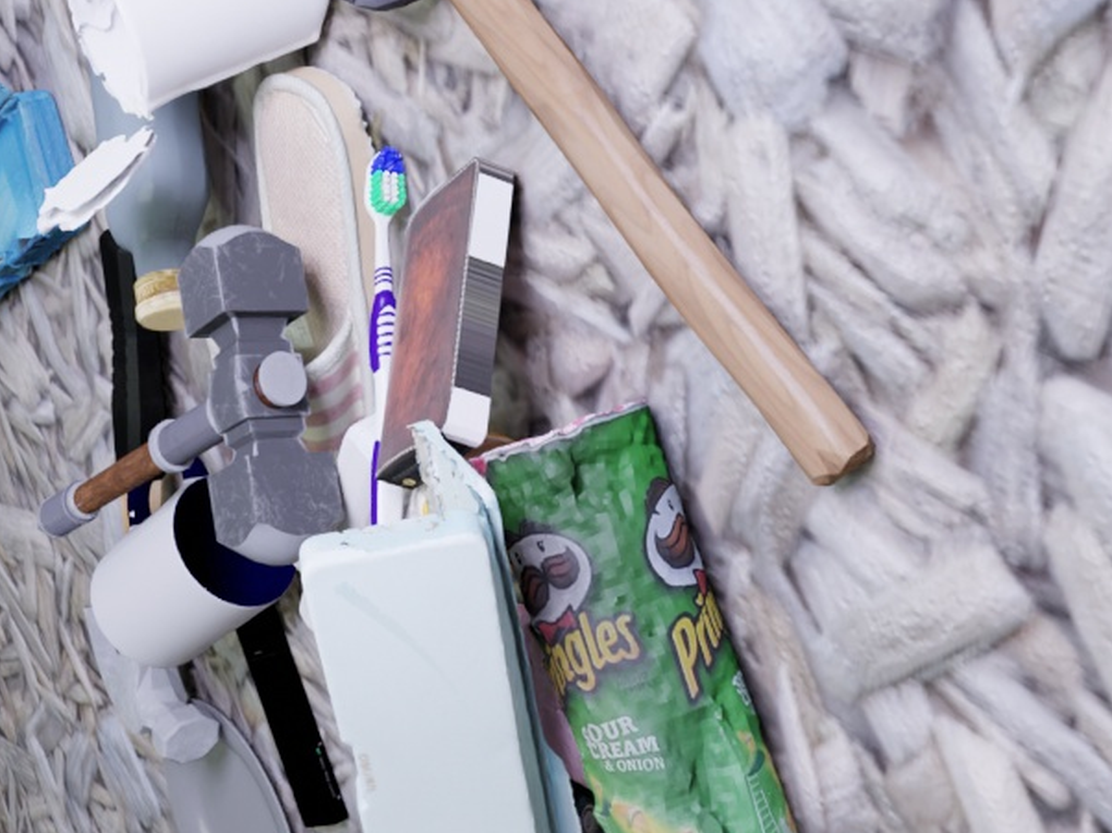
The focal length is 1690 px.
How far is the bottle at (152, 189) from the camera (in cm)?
86.0
